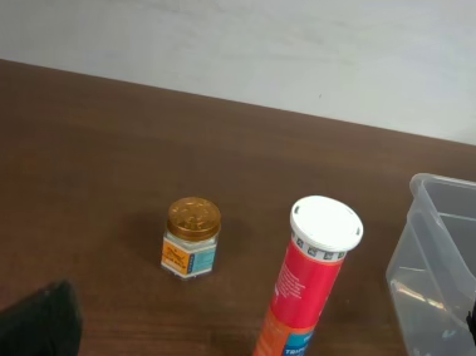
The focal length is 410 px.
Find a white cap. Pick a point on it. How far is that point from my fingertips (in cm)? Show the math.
Where the fingertips would meet: at (275, 300), depth ≈ 9.5 cm
White cap: at (324, 222), depth ≈ 18.1 cm
Ahead = object depth - fingertip depth = 18.1 - 9.5 = 8.6 cm
Right of the fingertips ≈ 2.1 cm
Down from the fingertips ≈ -0.4 cm
Total distance = sqrt(ahead^2 + right^2 + down^2) = sqrt(8.6^2 + 2.1^2 + (-0.4)^2) = 8.9 cm
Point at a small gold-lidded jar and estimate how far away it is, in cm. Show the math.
Location: (194, 213)
Opposite edges: (183, 277), (198, 197)
Size in the image = sqrt((198 - 183)^2 + (277 - 197)^2) = 81 px
True size ≈ 6.2 cm
Depth = focal length * true size / size in the image = 410 * 6.2 / 81 = 31.4 cm
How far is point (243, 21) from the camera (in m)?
0.570
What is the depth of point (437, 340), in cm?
26.8
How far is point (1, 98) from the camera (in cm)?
48.5
